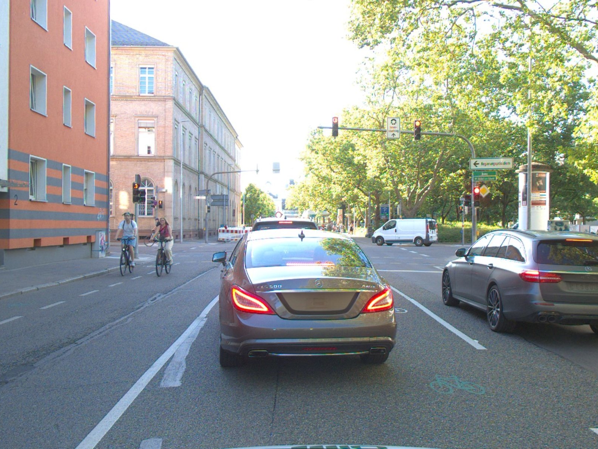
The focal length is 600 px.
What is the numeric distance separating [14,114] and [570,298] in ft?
53.6

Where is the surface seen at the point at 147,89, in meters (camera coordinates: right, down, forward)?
(-11.10, -9.45, 44.38)

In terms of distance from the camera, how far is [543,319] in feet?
25.5

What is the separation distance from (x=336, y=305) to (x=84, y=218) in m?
20.6

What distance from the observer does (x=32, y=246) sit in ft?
63.7

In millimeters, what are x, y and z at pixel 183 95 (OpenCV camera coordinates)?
(-9232, -9834, 48312)

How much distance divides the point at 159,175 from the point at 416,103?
2202cm

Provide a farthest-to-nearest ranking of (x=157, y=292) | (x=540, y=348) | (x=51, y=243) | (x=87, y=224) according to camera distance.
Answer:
(x=87, y=224)
(x=51, y=243)
(x=157, y=292)
(x=540, y=348)

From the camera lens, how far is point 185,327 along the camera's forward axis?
911 centimetres

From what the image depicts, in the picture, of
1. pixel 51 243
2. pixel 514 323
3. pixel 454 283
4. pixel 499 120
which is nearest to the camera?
pixel 514 323

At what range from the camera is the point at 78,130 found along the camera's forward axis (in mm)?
23506

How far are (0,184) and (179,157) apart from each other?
1200 inches

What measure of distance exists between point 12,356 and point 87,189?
1926 cm

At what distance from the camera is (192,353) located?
7207 millimetres

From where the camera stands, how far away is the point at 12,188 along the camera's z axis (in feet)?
58.5

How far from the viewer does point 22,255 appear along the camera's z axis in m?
19.1

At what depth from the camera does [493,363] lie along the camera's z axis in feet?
22.3

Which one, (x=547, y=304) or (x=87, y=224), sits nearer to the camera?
(x=547, y=304)

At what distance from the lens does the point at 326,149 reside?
236ft

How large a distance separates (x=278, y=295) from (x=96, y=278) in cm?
1350

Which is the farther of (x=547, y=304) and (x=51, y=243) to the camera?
(x=51, y=243)

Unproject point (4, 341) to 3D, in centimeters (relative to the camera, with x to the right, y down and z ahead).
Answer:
(-401, 151, 829)

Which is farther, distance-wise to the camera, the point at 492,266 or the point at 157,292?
the point at 157,292
